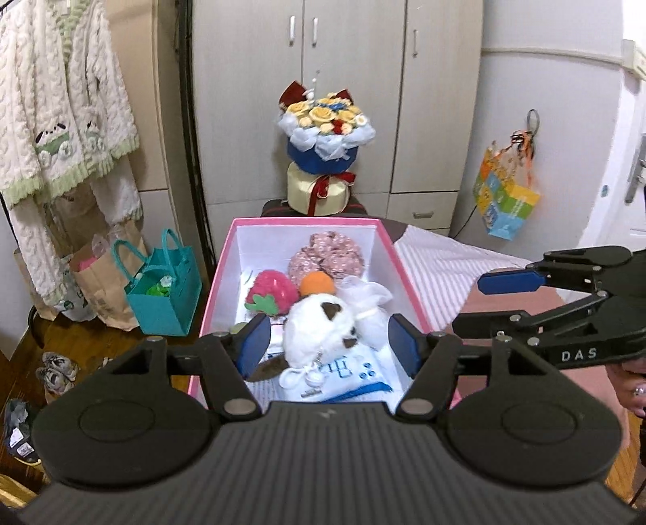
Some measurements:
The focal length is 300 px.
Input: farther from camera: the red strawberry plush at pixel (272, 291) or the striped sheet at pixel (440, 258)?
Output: the striped sheet
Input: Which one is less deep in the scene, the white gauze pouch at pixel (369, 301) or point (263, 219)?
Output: the white gauze pouch at pixel (369, 301)
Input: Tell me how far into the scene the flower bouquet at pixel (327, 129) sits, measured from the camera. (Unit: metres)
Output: approx. 0.718 m
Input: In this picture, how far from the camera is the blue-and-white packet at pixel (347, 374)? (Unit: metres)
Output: approx. 0.305 m
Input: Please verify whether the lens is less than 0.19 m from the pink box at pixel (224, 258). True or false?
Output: false
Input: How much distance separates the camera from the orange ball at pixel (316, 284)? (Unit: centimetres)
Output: approx. 34.6 cm
